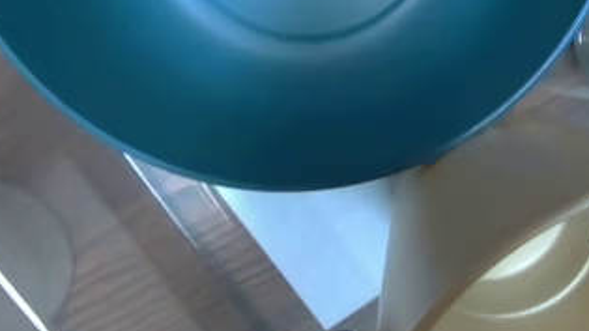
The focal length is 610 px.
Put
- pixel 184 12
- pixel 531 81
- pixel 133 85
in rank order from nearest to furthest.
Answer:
pixel 531 81 < pixel 133 85 < pixel 184 12

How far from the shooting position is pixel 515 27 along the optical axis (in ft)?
0.537

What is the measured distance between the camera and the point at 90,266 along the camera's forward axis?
0.275m

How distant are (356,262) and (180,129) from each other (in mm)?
112

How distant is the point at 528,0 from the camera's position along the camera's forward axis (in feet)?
0.536

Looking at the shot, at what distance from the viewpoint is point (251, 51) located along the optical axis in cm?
20.8

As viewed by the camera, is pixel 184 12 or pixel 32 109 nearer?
pixel 184 12

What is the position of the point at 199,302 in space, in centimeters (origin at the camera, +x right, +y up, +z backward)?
(-4.0, -5.9, -27.2)

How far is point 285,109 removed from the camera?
191 millimetres

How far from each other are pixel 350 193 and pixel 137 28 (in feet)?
0.343

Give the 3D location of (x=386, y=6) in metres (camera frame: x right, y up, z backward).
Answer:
(0.032, 0.055, -0.206)

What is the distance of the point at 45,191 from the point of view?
0.887ft

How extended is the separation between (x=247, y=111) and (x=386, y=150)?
0.050m

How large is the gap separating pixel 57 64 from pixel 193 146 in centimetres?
4.0

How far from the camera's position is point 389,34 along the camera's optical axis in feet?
0.668

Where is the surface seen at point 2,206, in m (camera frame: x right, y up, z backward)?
(-0.121, -0.017, -0.274)

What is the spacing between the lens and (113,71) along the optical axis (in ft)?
0.580

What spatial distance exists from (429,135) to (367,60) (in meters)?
0.054

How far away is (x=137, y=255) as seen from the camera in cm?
27.1

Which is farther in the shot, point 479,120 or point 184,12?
point 184,12

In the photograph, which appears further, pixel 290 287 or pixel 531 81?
pixel 290 287

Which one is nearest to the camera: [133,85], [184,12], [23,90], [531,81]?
[531,81]

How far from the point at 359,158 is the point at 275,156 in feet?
0.077
